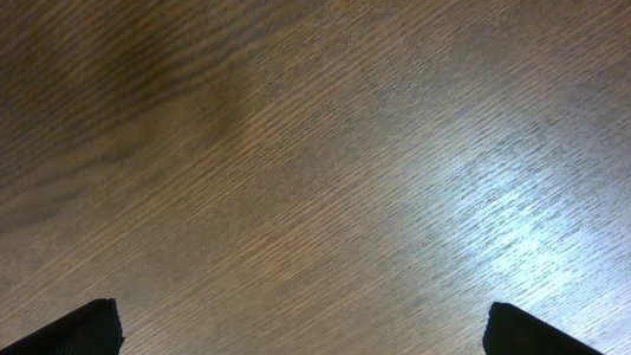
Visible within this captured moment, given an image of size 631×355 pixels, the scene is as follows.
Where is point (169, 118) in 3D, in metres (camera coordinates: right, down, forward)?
(-0.068, -0.027, 0.174)

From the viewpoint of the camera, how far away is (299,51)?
17.1cm

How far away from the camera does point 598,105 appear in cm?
18.9

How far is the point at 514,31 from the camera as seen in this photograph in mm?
177

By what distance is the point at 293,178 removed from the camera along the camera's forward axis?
0.19 meters

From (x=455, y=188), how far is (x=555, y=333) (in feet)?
0.40

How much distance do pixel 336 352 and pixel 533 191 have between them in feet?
0.44

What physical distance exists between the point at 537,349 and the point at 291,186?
128mm

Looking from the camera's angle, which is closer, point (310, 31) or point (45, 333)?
point (45, 333)

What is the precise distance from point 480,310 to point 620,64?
140 mm

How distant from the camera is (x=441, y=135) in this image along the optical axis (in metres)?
0.19

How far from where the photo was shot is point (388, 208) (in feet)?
0.64

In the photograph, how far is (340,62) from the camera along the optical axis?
174 mm

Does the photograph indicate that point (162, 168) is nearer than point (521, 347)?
No

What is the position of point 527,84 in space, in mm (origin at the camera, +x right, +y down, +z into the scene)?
(99, -44, 184)

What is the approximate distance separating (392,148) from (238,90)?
78mm

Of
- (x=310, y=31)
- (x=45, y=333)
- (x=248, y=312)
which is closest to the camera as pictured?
(x=45, y=333)

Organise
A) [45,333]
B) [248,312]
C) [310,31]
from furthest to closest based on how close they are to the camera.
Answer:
[248,312]
[310,31]
[45,333]

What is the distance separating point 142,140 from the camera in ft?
0.58

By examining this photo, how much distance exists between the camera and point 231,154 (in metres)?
0.18

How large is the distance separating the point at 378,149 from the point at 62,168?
15.1cm

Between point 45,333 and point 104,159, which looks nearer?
point 45,333

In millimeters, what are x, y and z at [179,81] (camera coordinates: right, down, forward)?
(-62, -43, 170)
